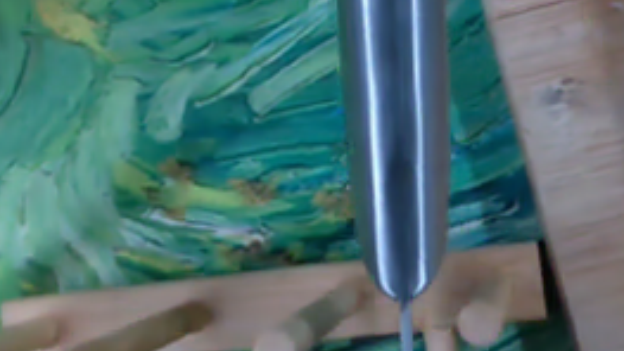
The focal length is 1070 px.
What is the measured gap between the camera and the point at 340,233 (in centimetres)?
31.2

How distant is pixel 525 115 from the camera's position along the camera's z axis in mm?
287

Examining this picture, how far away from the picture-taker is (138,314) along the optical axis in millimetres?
313

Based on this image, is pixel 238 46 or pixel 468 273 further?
pixel 238 46

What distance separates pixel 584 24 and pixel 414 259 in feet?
0.48

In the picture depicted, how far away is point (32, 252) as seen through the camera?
13.02 inches

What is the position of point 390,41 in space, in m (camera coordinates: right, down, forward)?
(0.011, -0.019, 0.154)

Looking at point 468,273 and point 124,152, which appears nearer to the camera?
point 468,273

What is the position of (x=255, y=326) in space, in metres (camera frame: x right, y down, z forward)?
(-0.016, 0.043, 0.306)

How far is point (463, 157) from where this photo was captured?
30.5cm

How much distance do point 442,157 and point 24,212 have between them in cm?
20.0

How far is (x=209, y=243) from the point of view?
32.2cm

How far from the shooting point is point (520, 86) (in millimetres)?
287

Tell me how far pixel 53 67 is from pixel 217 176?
0.193 ft

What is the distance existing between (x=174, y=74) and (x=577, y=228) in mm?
125

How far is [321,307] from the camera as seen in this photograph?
26.4 centimetres

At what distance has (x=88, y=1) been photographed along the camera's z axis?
0.33 metres

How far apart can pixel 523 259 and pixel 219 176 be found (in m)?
0.09

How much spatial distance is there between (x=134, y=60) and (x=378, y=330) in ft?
0.35

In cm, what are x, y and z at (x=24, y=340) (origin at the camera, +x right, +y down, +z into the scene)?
(-7.8, 4.5, 30.6)

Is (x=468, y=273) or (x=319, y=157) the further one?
(x=319, y=157)
